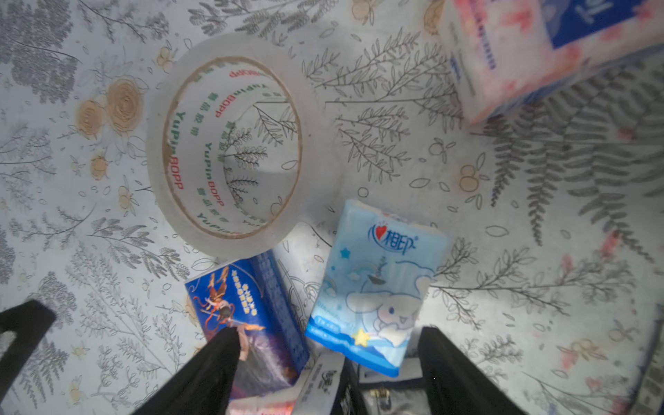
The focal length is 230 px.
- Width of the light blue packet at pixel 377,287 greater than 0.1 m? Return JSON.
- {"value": false}
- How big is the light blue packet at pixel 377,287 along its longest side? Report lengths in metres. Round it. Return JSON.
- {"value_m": 0.07}
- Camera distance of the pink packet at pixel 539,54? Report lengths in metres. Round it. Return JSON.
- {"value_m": 0.09}
